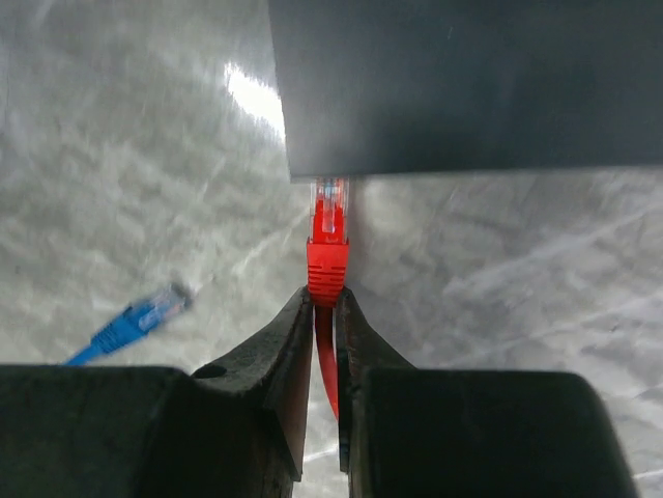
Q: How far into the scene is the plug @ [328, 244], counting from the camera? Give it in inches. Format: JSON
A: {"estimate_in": 5}
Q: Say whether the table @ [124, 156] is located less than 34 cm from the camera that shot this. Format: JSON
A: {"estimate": true}
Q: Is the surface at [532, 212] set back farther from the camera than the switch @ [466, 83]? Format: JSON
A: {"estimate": true}
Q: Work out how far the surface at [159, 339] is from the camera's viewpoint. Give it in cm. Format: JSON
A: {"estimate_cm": 18}
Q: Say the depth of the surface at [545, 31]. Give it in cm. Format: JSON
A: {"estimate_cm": 9}
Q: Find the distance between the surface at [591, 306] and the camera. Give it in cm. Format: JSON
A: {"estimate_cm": 13}
